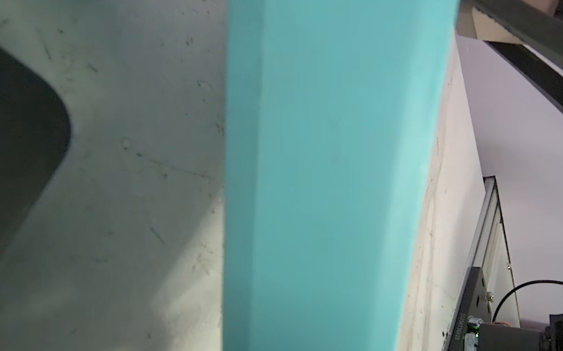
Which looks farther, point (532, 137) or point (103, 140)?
point (532, 137)

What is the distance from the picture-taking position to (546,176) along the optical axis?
0.525 m

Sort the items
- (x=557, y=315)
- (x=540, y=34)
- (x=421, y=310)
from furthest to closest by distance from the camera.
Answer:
(x=557, y=315) → (x=421, y=310) → (x=540, y=34)

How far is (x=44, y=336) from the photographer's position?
0.278 ft

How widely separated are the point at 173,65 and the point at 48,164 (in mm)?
65

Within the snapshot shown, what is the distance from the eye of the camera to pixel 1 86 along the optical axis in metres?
0.058

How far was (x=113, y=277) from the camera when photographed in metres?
0.097

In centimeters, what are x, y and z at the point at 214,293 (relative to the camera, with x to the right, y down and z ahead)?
(-2.2, 3.8, 12.1)

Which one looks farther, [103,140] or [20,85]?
[103,140]

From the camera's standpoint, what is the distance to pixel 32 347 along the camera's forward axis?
0.272 ft

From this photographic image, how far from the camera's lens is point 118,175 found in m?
0.101

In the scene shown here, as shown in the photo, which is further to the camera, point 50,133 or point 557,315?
point 557,315

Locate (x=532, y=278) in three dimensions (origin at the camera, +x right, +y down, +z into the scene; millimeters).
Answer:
(483, 185, 642)

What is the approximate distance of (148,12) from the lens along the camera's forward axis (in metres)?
0.113

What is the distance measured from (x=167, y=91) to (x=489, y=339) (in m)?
0.339

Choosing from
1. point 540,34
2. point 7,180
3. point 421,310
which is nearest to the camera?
point 7,180

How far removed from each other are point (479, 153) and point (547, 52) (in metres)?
0.458

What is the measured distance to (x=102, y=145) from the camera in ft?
0.323

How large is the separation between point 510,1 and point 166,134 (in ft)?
0.504

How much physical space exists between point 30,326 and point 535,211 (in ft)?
2.239

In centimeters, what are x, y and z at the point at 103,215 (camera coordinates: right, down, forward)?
(-4.7, 1.0, 9.7)

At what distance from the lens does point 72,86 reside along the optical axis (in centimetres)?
9.4

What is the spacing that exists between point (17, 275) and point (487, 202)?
55.2 cm
